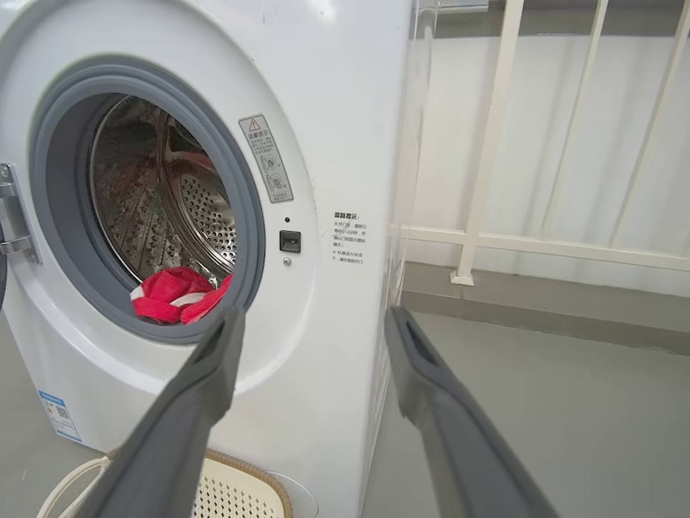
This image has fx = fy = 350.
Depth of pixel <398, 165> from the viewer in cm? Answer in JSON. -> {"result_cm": 30.5}
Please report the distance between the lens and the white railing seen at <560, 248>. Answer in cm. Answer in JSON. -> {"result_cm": 119.7}
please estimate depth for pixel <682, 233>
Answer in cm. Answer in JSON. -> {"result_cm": 113.6}
